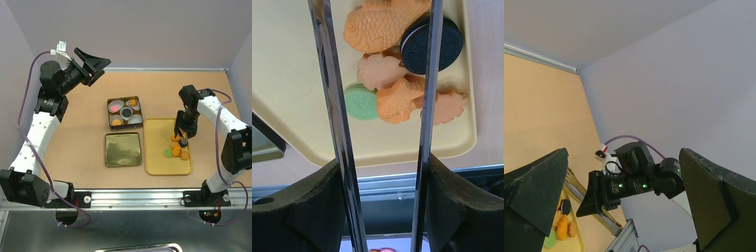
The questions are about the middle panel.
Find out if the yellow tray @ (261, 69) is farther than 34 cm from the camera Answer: No.
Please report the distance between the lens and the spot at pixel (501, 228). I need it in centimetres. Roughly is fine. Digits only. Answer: 4
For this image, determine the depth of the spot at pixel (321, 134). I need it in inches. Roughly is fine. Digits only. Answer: 12
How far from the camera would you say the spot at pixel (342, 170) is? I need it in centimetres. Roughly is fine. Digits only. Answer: 11
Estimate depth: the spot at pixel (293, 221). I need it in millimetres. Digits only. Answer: 63
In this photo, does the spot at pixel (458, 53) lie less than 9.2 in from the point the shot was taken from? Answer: Yes.
